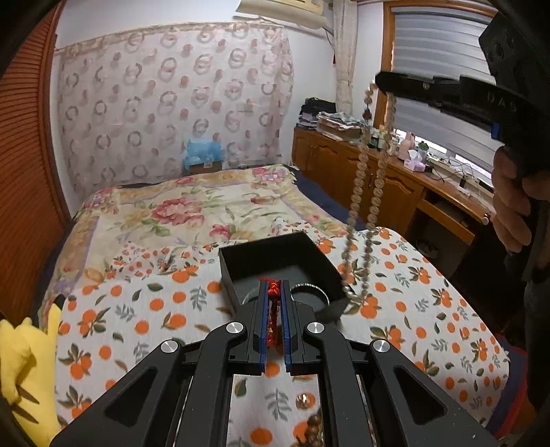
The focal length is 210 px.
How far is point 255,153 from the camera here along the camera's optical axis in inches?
79.78

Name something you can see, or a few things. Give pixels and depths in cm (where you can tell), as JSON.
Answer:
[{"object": "dark bangle", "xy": [310, 289]}, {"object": "orange-print cloth", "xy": [144, 309], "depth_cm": 23.4}, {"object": "flowered bedspread", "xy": [193, 206], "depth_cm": 101.0}, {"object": "necklace", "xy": [376, 202]}, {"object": "black open box", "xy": [281, 268], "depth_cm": 32.4}, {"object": "wooden cabinet", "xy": [396, 195], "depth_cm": 123.9}]

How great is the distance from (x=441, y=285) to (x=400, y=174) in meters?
1.119

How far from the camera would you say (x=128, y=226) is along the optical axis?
826 mm

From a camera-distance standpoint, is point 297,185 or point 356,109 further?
point 356,109

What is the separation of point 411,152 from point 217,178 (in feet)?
4.341

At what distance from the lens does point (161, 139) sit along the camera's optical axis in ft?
5.144

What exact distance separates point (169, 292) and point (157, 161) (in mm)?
1844

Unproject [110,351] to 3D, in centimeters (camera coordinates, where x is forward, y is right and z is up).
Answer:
(17.3, -20.5, -14.6)

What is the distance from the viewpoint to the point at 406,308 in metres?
0.274

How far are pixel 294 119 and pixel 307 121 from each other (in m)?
0.170

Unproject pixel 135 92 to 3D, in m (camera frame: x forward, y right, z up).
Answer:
(1.196, -1.184, 1.201)

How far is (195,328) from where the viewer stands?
9.03 inches

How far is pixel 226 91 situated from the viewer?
1584mm

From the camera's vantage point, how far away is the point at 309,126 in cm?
194.8

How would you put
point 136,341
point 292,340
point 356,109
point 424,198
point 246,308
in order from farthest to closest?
point 356,109, point 424,198, point 136,341, point 246,308, point 292,340

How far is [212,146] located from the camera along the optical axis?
1802 millimetres

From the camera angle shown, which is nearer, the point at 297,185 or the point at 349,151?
the point at 297,185
